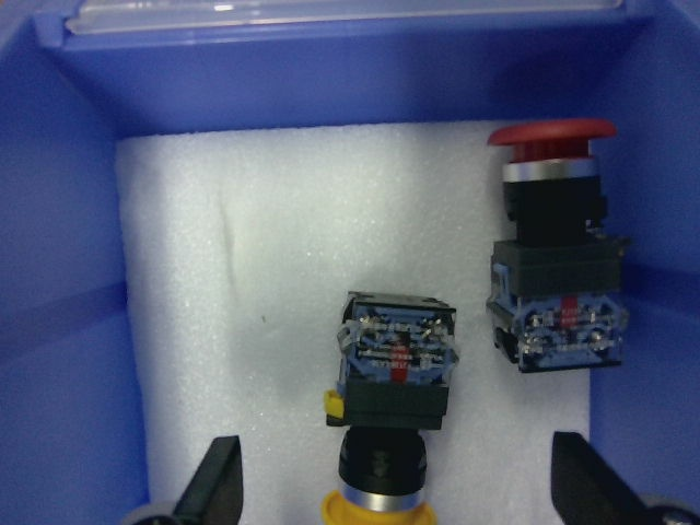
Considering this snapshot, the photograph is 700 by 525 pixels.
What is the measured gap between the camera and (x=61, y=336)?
15.3 cm

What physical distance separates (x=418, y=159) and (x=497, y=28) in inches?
2.06

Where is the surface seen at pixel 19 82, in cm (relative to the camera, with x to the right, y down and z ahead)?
(-9.1, -5.0, 13.8)

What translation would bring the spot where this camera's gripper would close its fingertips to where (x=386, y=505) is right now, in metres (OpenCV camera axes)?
(-0.002, 0.020, 0.003)

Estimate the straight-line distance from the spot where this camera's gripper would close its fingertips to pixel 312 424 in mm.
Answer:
38

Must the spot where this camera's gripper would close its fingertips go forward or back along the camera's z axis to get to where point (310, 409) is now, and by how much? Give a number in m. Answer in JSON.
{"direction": "forward", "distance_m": 0.025}

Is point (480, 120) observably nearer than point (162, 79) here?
No

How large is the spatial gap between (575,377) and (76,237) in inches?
7.12

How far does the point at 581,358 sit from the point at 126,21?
0.17 meters

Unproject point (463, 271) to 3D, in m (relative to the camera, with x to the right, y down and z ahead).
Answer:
(0.040, 0.003, 0.184)

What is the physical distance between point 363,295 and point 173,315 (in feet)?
0.23

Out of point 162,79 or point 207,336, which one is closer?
point 162,79

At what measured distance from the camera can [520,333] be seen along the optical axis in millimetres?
164

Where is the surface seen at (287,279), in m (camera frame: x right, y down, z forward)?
(-0.024, 0.005, 0.182)

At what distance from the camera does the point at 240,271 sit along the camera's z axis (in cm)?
18.2

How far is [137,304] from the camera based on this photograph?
18.4 centimetres

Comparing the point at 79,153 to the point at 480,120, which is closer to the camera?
the point at 79,153

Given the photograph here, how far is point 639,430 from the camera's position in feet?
0.56

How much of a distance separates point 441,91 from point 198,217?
96mm

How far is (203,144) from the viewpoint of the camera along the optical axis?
18.5 cm

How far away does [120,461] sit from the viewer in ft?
0.59

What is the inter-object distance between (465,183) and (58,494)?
0.541 feet

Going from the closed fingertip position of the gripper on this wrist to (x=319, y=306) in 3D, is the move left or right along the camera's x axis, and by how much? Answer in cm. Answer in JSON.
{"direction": "left", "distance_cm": 2.4}

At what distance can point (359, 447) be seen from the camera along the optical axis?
0.17m

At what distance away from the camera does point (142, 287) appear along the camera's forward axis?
0.18 m
